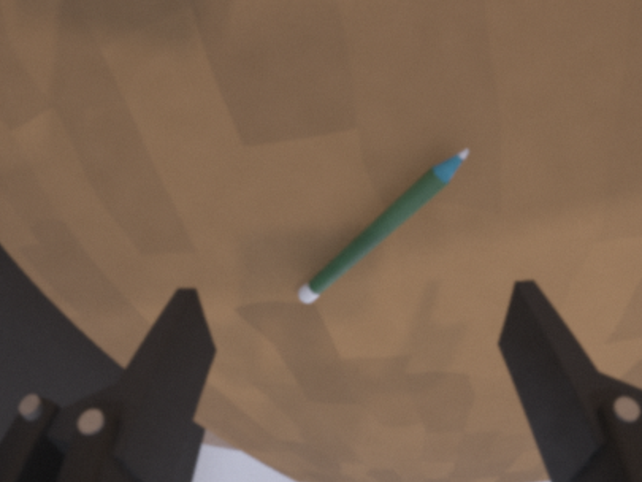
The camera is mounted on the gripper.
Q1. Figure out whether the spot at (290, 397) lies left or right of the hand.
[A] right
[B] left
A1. [B] left

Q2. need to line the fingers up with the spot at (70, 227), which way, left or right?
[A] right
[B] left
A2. [B] left

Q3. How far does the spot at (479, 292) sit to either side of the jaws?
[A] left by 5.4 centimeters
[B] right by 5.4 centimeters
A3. [B] right by 5.4 centimeters

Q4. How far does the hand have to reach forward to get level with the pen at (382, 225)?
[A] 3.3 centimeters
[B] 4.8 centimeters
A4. [B] 4.8 centimeters

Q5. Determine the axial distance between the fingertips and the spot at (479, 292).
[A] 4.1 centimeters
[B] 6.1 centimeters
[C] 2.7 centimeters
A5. [B] 6.1 centimeters

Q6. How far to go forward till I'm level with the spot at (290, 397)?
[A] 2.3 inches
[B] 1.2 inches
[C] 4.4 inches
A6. [C] 4.4 inches

